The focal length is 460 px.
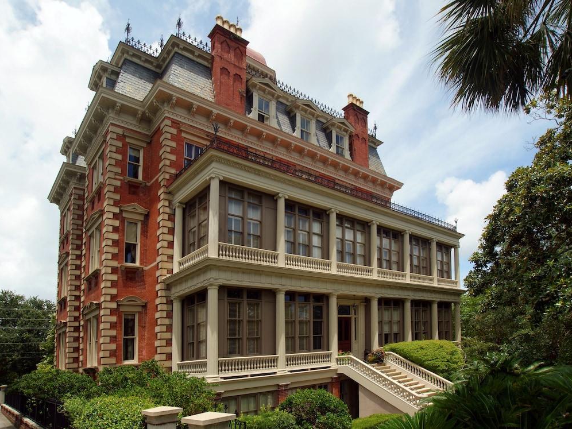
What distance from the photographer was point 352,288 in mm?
25098

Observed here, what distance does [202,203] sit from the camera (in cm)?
2106

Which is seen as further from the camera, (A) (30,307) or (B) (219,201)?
(A) (30,307)

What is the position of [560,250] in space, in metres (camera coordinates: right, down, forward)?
(8.52, 1.10, 14.27)

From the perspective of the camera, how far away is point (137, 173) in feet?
80.7

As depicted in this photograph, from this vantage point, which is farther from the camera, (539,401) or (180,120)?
(180,120)

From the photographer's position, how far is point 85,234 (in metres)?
28.8

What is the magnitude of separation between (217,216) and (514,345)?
12.3m

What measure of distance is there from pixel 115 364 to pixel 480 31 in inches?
789

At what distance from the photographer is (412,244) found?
104 feet

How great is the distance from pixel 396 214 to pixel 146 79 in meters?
17.1

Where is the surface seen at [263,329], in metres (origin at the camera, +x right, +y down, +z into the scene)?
(-0.98, 5.12, 20.48)

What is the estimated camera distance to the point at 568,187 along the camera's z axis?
45.1 feet

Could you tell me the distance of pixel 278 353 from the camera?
66.4ft

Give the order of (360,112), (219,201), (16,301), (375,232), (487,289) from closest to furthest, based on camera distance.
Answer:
(487,289) → (219,201) → (375,232) → (360,112) → (16,301)

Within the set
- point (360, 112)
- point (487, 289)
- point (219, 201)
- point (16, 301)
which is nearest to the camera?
point (487, 289)

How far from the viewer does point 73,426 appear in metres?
11.7

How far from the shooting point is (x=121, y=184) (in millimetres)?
23615

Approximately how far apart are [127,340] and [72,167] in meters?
16.4

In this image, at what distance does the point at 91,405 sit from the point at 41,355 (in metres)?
49.8

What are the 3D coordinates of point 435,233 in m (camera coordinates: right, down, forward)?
(10.78, 1.37, 33.26)

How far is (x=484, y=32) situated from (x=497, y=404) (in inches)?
297

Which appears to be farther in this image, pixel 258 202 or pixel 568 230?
pixel 258 202
